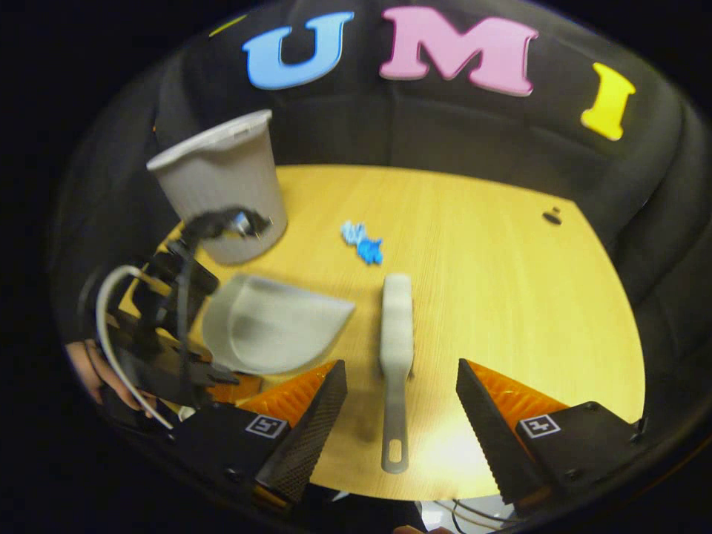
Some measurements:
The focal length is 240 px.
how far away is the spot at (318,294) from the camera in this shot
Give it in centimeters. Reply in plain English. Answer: The spot at (318,294) sits about 30.6cm away.
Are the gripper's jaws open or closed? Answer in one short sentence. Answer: The gripper's jaws are open.
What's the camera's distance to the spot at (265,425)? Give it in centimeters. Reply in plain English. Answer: 6.8cm, roughly.
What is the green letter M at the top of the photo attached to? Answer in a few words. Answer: The M is pink, on a black surface.
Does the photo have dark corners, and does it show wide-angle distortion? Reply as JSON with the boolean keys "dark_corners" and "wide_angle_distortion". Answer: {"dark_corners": true, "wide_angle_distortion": true}
